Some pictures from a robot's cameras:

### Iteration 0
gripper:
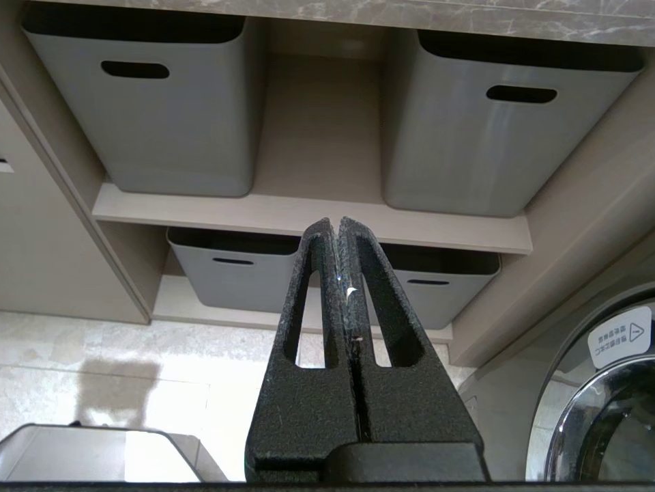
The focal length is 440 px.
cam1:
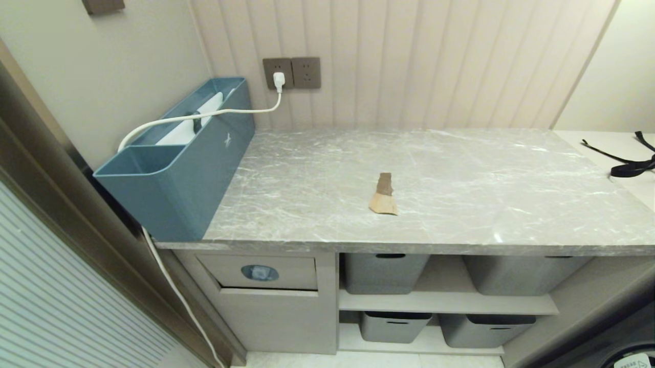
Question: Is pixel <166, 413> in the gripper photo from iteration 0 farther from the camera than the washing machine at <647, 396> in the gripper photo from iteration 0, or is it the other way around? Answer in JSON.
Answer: {"value": "pixel <166, 413> in the gripper photo from iteration 0"}

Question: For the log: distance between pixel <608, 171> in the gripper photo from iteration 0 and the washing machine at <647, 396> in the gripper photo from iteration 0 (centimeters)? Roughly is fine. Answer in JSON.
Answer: {"value_cm": 27}


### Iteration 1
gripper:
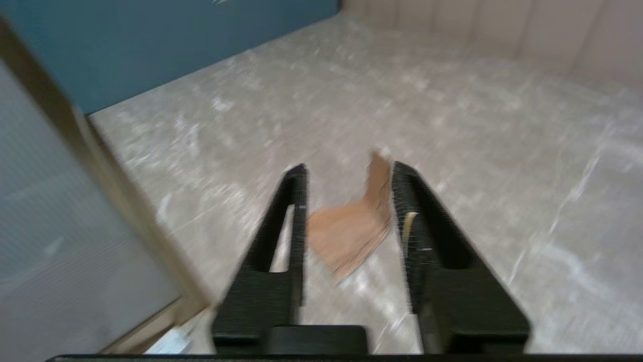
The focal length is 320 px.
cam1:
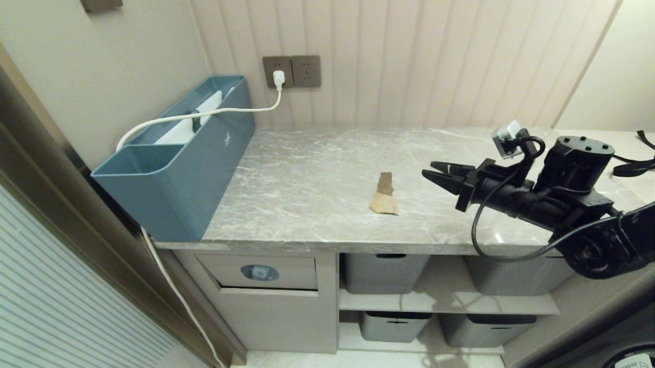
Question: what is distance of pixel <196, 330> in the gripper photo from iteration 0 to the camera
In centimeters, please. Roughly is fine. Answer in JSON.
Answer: {"value_cm": 108}

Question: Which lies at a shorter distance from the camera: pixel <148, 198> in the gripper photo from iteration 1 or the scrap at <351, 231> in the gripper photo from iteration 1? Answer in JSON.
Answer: {"value": "scrap at <351, 231> in the gripper photo from iteration 1"}

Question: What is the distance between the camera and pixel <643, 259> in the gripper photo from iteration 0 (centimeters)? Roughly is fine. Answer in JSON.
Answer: {"value_cm": 56}

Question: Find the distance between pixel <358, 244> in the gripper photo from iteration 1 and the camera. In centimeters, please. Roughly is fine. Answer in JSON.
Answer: {"value_cm": 27}

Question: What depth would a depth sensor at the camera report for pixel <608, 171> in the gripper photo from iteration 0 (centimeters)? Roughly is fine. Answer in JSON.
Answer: {"value_cm": 57}

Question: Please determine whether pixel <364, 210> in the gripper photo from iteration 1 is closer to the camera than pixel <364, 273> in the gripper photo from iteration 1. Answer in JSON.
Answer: {"value": false}

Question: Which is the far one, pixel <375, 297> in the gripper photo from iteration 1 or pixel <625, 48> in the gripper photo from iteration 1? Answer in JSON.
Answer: {"value": "pixel <625, 48> in the gripper photo from iteration 1"}

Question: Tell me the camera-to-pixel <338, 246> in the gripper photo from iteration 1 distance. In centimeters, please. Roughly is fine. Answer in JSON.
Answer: {"value_cm": 27}

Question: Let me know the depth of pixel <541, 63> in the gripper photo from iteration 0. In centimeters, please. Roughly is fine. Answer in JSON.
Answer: {"value_cm": 50}

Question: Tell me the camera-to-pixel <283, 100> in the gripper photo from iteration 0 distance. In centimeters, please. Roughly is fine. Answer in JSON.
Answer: {"value_cm": 88}

